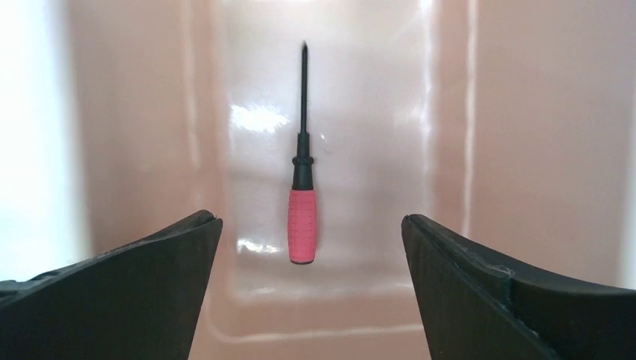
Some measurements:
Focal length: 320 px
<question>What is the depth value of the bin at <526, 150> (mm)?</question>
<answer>176 mm.</answer>
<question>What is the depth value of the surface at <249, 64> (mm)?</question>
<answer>236 mm.</answer>
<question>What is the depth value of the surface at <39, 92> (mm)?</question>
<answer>236 mm.</answer>
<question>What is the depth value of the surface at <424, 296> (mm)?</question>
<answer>120 mm.</answer>
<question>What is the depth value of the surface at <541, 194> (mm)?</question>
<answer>166 mm.</answer>
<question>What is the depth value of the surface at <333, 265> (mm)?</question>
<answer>257 mm.</answer>
